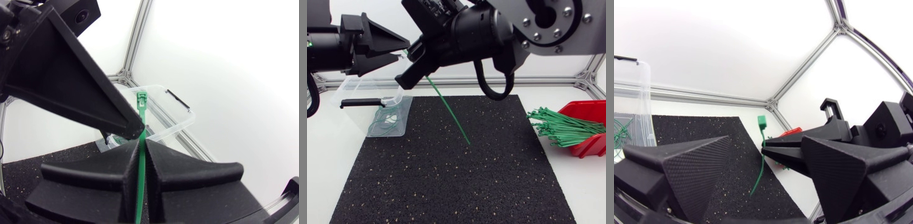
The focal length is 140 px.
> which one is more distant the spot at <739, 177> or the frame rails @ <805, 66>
I think the frame rails @ <805, 66>.
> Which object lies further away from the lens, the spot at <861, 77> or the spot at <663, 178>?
The farther one is the spot at <861, 77>.
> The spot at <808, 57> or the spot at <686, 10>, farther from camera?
The more distant is the spot at <808, 57>.
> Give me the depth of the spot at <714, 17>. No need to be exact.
Around 36cm.
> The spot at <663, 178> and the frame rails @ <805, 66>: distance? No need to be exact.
I'd say 92cm.
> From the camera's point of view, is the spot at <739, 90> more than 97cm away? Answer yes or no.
No.
